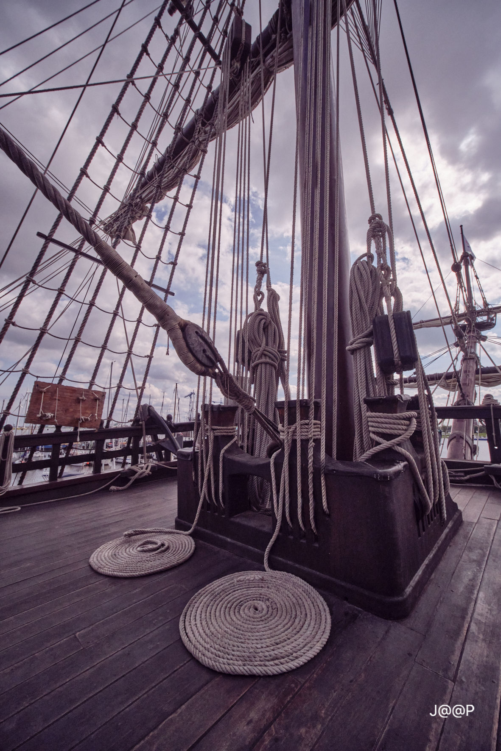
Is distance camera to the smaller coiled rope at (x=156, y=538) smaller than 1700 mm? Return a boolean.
false

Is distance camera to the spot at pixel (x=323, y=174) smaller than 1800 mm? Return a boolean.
false

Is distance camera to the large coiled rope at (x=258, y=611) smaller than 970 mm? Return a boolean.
false

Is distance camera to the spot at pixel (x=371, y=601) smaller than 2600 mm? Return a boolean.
true

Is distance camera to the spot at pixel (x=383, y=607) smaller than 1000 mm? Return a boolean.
false

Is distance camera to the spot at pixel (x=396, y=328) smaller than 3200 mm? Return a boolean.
true

